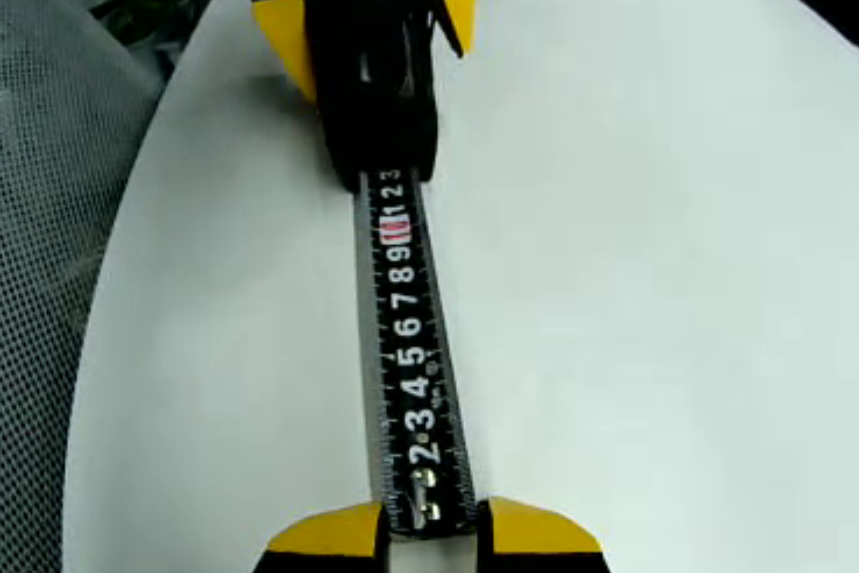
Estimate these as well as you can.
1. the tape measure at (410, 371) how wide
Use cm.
2.5 centimeters
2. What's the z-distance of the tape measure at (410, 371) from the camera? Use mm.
143 millimeters
